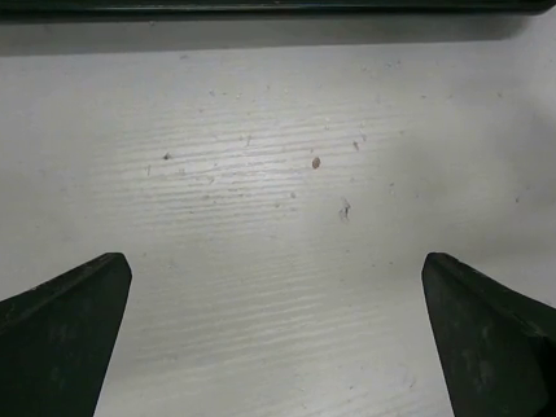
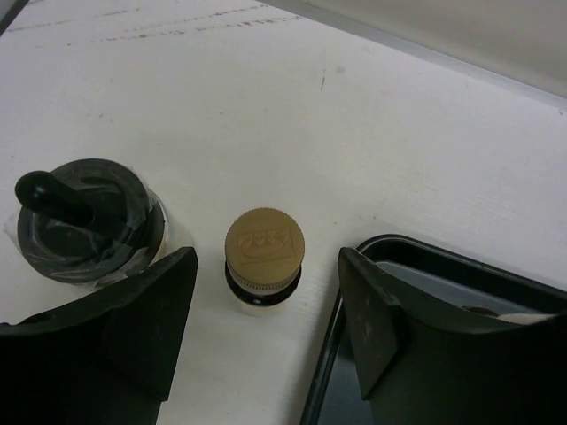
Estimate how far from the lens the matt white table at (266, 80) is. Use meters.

Close to 0.318 meters.

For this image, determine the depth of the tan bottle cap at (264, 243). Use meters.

0.120 meters or so.

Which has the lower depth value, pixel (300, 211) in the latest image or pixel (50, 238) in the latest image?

Pixel (50, 238) in the latest image is nearer.

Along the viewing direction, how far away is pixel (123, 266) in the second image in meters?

0.158 meters.

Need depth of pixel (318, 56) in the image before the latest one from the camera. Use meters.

Pixel (318, 56) in the image before the latest one sits about 0.257 meters away.

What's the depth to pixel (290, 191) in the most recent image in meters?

That's 0.288 meters.

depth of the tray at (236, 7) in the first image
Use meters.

It's roughly 0.222 meters from the lens.

